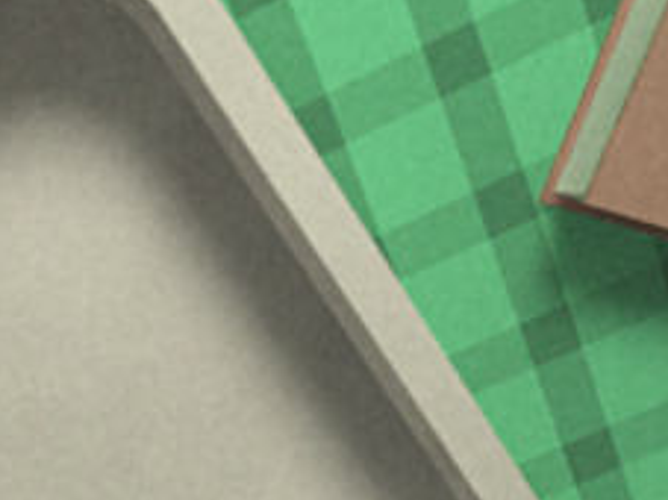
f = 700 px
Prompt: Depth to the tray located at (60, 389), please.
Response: 10.5 centimeters.

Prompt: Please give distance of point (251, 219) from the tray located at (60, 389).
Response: 4.1 centimeters.

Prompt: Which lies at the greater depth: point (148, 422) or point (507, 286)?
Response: Point (507, 286).

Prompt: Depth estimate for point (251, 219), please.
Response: 11.3 centimeters.

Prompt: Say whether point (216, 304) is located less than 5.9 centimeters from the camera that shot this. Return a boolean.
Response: False

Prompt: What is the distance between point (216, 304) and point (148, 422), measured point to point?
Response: 2.3 centimeters.

